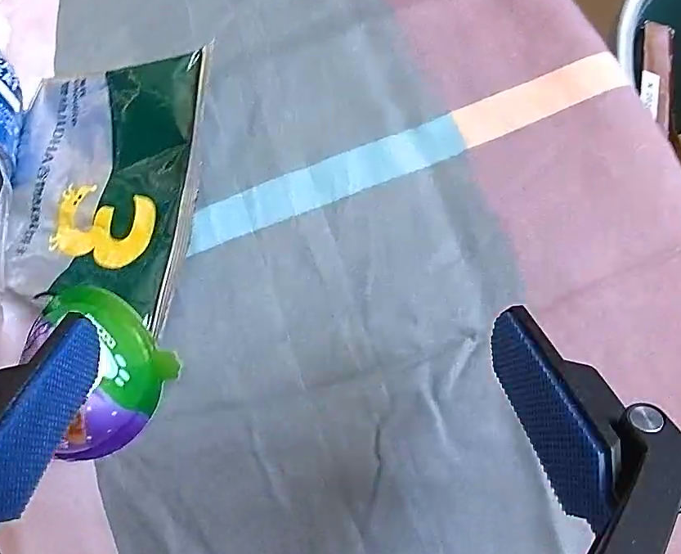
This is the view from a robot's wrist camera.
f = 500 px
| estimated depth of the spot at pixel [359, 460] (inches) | 5 |
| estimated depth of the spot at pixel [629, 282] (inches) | 5 |
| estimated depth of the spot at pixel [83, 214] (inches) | 7 |
